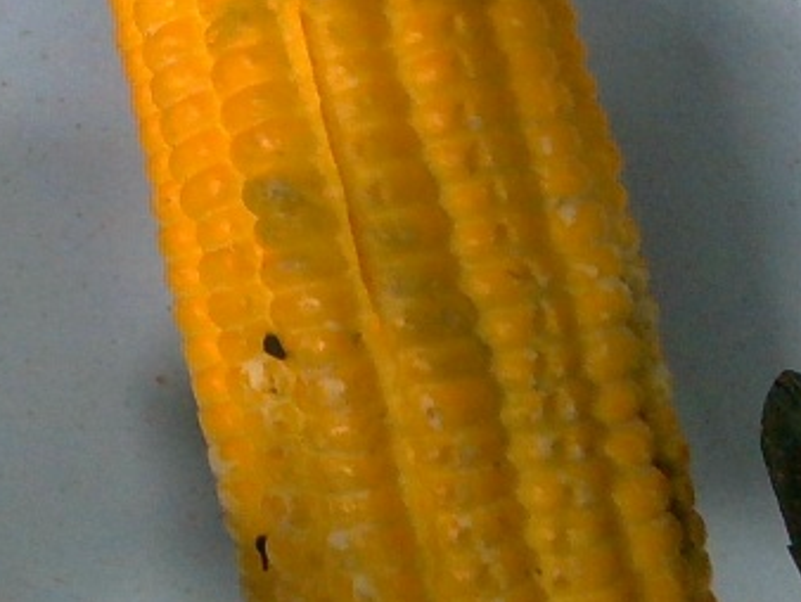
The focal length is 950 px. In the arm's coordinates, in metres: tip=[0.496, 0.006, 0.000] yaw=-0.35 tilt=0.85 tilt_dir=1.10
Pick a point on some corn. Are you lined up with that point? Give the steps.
Corn: pixel (387, 207)
Spot straight below the gripper: (366, 402)
Gap right in the picture: about -0.003 m
Gap up in the picture: about 0.015 m
Picture right, in the arm's axes = (cos(yaw), sin(yaw)) = (cos(-0.35), sin(-0.35)) = (0.939, -0.343)
Picture up, in the arm's axes = (-sin(yaw), cos(yaw)) = (0.343, 0.939)
Move = gap right * picture right + gap up * picture up = -0.003 * (0.939, -0.343) + 0.015 * (0.343, 0.939) = (0.002, 0.015) m
Goal = tip + move = (0.496, 0.006) + (0.002, 0.015) = (0.498, 0.021) m
Length of the move = sqrt(0.002^2 + 0.015^2) = 0.015 m
Lined up (within 0.02 m)? 0.015 < 0.02, so yes
